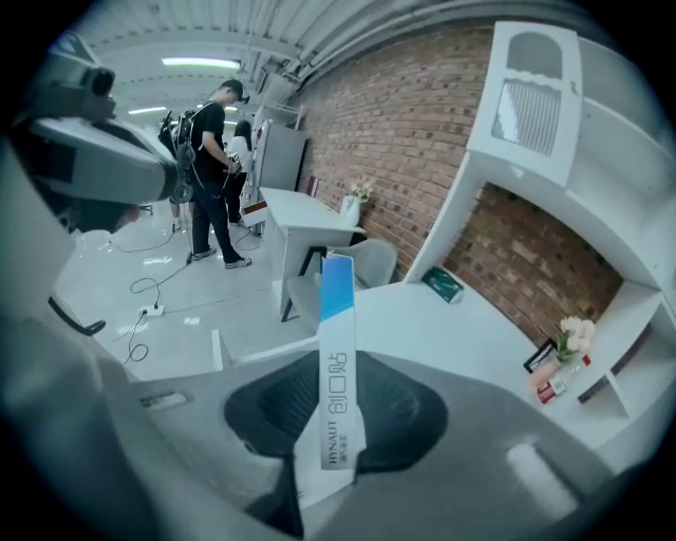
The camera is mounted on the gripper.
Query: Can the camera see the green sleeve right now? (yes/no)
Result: no
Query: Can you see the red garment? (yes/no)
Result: no
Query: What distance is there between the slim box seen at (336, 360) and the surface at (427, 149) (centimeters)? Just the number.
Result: 108.5
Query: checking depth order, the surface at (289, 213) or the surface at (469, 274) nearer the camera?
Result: surface at (469, 274)
